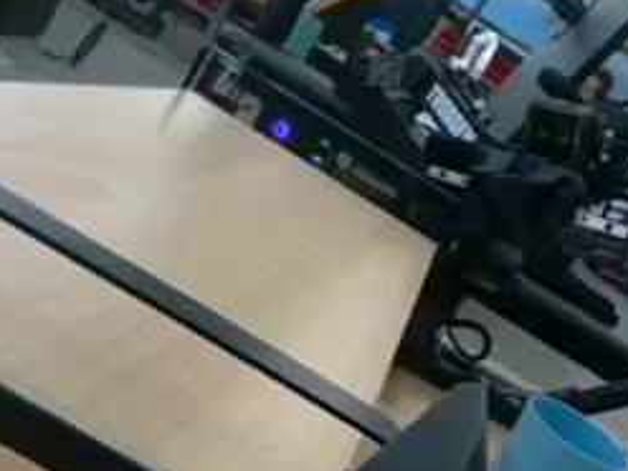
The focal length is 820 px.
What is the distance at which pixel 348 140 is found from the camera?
77.7 centimetres

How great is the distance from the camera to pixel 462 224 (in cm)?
74.3

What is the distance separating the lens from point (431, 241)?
0.756 m

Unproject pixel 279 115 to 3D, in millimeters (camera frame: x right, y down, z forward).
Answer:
(-28, -112, 799)

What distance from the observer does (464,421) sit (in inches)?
3.56

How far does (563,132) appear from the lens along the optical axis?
0.705 metres

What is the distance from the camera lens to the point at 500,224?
2.404 feet

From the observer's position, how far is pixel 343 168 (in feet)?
2.576

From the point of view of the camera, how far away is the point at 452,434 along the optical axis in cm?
8.6

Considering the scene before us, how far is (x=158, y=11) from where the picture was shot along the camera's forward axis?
4408mm
